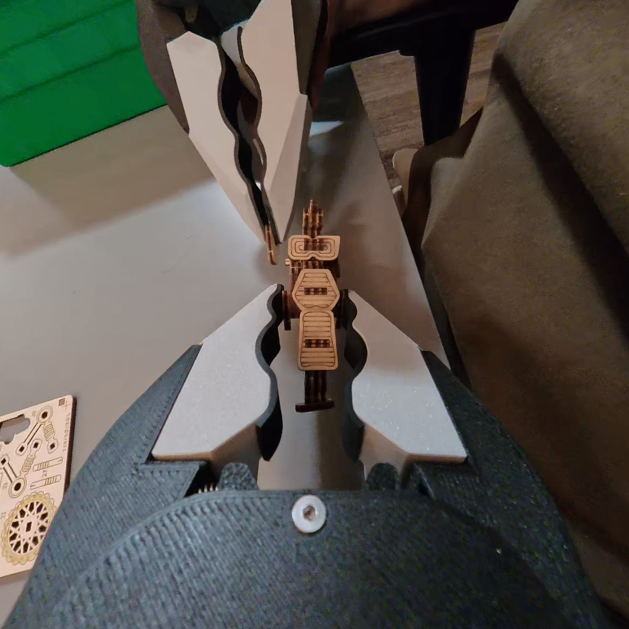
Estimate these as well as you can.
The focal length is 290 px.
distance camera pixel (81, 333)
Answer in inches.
8 inches
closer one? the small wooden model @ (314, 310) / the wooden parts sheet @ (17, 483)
the small wooden model
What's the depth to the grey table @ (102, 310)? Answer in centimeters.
21 centimeters
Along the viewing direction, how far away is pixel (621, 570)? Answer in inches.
5 inches
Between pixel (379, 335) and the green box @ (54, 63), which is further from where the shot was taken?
the green box @ (54, 63)
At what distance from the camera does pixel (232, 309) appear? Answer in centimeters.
20 centimeters
